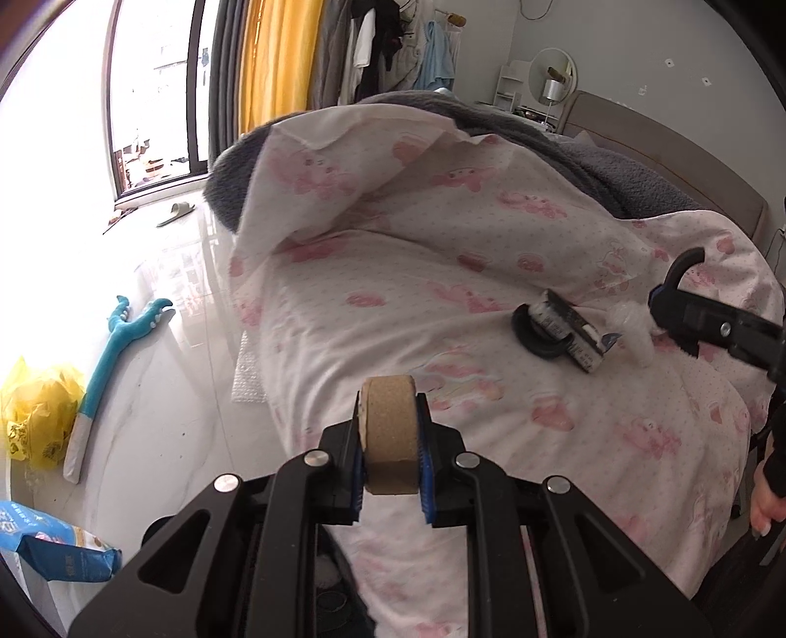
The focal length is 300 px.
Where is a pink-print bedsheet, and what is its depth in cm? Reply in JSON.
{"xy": [442, 274], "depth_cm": 28.1}
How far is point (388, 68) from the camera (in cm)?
134.4
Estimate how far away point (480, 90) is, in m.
1.86
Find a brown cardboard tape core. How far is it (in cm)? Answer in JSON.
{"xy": [390, 436], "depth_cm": 8.9}
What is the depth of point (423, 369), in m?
0.19
